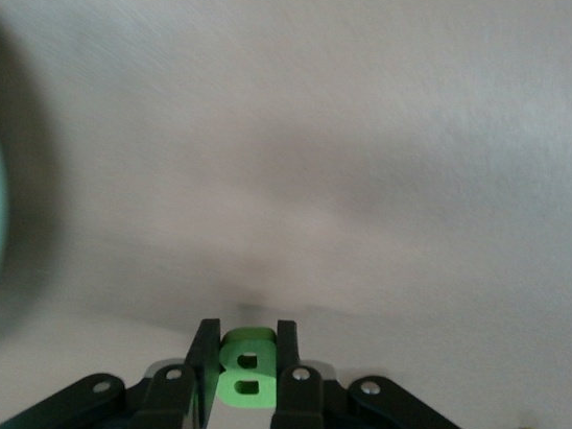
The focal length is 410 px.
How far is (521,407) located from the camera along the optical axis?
0.638 ft

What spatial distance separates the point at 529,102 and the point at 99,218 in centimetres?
17.5

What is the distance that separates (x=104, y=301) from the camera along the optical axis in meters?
0.17

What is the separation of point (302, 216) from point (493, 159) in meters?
0.08

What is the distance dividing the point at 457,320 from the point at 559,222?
0.191ft

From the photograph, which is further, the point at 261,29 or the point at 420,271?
the point at 420,271

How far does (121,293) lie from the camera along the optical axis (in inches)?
6.82

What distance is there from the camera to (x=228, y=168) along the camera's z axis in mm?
159

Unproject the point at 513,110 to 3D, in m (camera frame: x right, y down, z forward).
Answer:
(0.086, -0.040, 0.155)

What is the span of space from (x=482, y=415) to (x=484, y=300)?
6.1 centimetres

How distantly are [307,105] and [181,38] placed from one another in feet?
0.17

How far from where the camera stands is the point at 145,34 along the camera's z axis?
0.14 metres

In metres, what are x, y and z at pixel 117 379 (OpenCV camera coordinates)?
(-0.048, 0.047, 0.114)

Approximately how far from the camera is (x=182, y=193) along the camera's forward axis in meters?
0.16

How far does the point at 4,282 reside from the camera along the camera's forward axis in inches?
6.67

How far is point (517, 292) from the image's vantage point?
177 millimetres

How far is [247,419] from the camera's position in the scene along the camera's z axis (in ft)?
0.64

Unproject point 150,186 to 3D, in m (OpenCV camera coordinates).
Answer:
(-0.054, -0.011, 0.160)

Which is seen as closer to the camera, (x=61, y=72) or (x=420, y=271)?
(x=61, y=72)

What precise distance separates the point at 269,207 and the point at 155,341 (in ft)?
0.27

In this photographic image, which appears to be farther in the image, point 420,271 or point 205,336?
point 420,271
